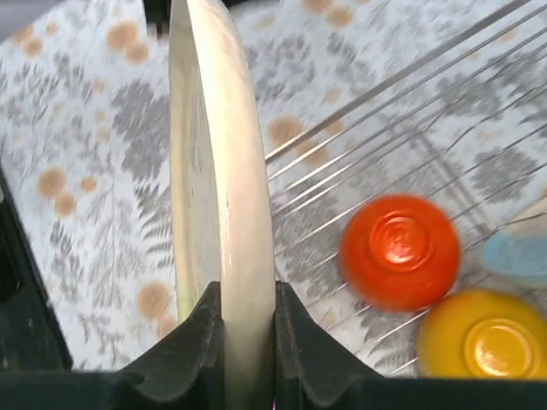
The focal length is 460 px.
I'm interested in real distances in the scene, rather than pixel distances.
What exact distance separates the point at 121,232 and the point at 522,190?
0.43 meters

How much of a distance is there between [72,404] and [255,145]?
0.09 m

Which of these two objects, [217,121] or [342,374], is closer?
[342,374]

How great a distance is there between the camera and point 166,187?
541 millimetres

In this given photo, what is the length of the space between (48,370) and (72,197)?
20.6cm

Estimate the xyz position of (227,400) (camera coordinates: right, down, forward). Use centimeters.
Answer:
(-1.1, 4.7, 10.7)

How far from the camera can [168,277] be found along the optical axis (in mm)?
505

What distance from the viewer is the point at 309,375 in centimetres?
7.5

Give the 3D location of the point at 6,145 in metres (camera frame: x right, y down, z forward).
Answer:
(-0.361, -0.081, 0.615)

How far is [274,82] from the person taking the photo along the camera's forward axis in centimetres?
55.6

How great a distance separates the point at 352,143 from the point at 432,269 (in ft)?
0.61

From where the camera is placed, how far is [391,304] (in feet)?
1.27

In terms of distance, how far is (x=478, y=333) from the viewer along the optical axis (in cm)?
35.1

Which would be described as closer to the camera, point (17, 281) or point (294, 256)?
point (294, 256)

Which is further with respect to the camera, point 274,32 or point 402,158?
point 274,32

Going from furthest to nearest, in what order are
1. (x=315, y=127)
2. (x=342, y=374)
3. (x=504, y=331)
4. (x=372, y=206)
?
(x=315, y=127)
(x=372, y=206)
(x=504, y=331)
(x=342, y=374)

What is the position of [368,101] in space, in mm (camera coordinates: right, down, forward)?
(105, -114, 523)

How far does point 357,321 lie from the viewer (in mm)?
451

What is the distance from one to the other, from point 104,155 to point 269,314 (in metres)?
0.52

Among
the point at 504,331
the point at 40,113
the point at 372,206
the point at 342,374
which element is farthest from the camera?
the point at 40,113

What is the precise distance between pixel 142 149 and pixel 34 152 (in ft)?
0.52

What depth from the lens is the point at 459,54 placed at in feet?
1.70

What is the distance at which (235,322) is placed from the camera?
10.9 centimetres
